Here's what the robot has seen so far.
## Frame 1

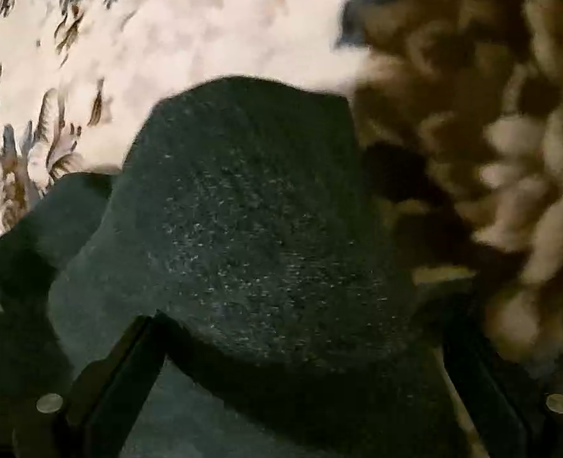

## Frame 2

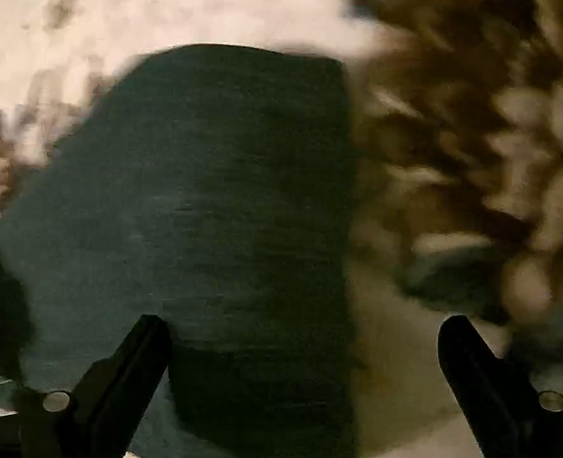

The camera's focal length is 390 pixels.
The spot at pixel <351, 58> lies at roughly 144 mm from the camera.
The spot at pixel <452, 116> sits 128 mm from the camera.
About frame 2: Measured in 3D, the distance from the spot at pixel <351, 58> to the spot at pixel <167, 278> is 110 mm.
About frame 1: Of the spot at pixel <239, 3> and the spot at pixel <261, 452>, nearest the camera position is the spot at pixel <261, 452>.
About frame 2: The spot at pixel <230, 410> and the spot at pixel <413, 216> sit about 96 mm from each other.
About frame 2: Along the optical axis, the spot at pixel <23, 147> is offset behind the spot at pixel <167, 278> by 163 mm.
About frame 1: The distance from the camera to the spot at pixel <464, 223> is 124 mm.
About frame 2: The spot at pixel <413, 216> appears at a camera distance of 139 mm.
